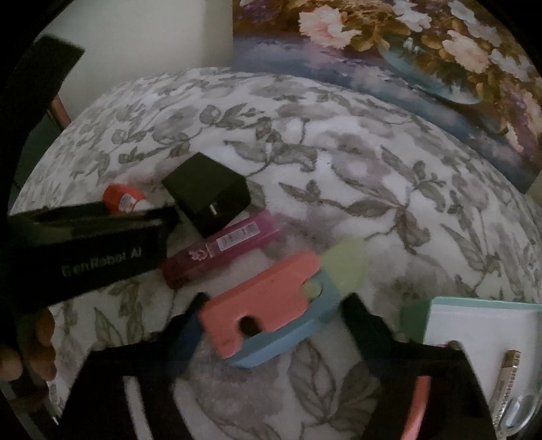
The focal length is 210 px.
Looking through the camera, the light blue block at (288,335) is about 93 mm away.
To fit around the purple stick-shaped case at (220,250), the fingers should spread 19 mm.
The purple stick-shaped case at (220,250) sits 120 mm from the camera.
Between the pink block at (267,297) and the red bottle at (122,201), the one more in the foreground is the pink block.
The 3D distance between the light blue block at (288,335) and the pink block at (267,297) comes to 21 mm.
